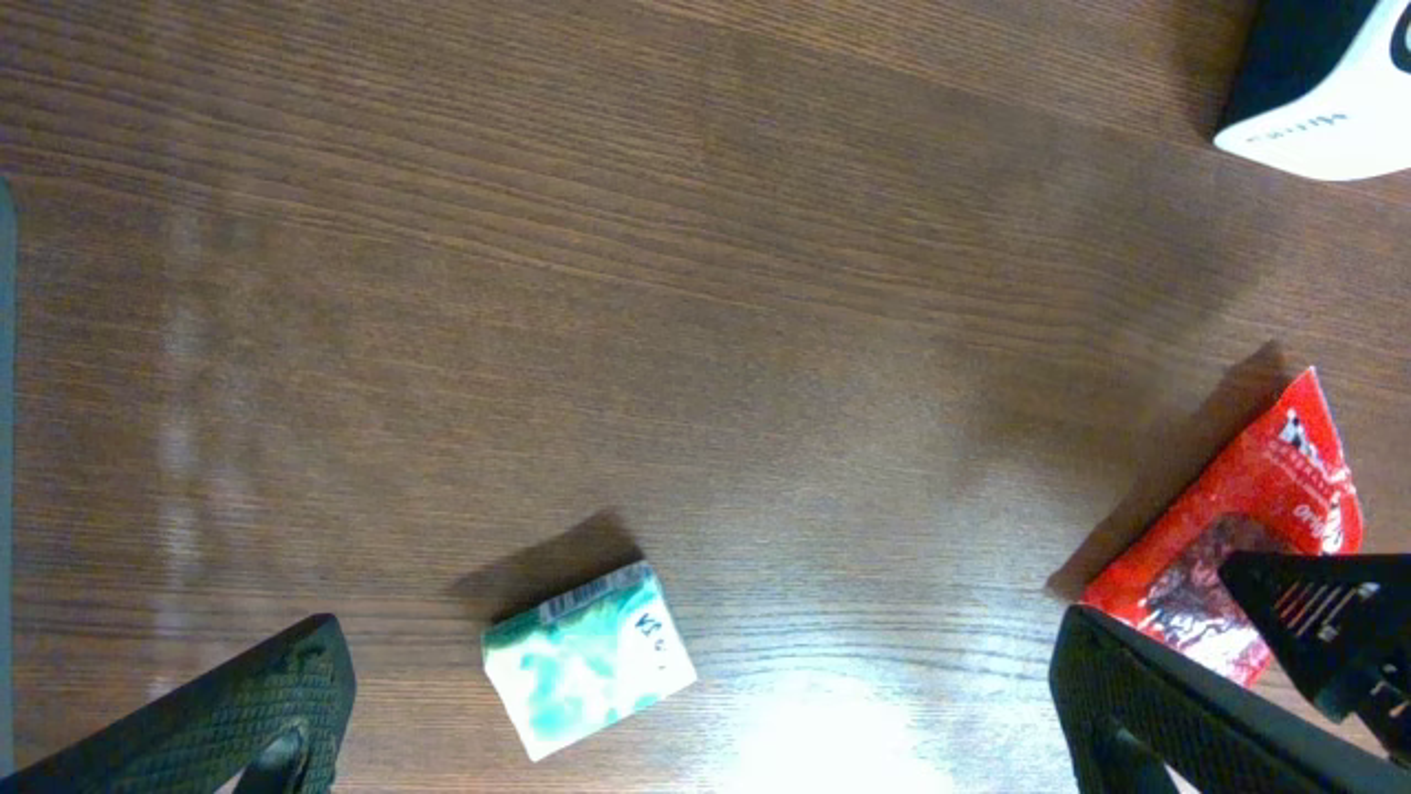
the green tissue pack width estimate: 7.2 centimeters
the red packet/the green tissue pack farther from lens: the red packet
